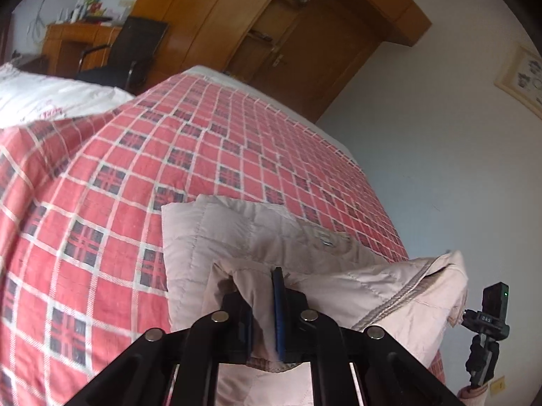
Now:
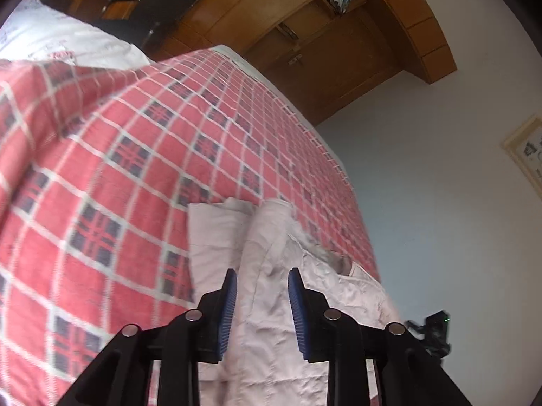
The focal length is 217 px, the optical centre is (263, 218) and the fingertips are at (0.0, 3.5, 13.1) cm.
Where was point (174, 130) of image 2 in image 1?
[147, 150]
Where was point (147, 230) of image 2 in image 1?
[126, 234]
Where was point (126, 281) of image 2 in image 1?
[108, 276]
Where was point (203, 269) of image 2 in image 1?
[171, 258]
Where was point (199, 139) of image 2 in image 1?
[173, 153]
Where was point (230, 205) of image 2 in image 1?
[199, 200]
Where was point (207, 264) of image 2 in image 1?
[174, 253]
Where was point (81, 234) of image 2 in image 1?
[71, 244]
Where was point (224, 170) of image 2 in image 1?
[199, 174]
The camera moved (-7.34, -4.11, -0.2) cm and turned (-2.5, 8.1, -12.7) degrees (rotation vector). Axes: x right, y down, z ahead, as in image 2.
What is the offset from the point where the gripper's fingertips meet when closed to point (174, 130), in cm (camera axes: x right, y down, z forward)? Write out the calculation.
Match in image 1: (147, 150)
Lens distortion: too large to triangulate
Depth by eye ≈ 28.3 cm
Right of the camera ≈ -13.1 cm
Down from the camera ≈ -13.1 cm
From the fingertips = (right, down, depth) - fingertips = (-13.1, -13.1, 28.3) - (0.0, 3.5, 13.1) = (-13.1, -16.6, 15.2) cm
Would the fingertips close on that exact spot? no
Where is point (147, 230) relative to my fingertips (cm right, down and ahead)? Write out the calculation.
Match in image 1: (126, 234)
Lens distortion: too large to triangulate
Depth by eye ≈ 19.4 cm
Right of the camera ≈ -11.5 cm
Down from the camera ≈ 1.2 cm
From the fingertips = (right, down, depth) - fingertips = (-11.5, 1.2, 19.4) - (0.0, 3.5, 13.1) = (-11.5, -2.3, 6.3) cm
Would the fingertips close on that exact spot? no
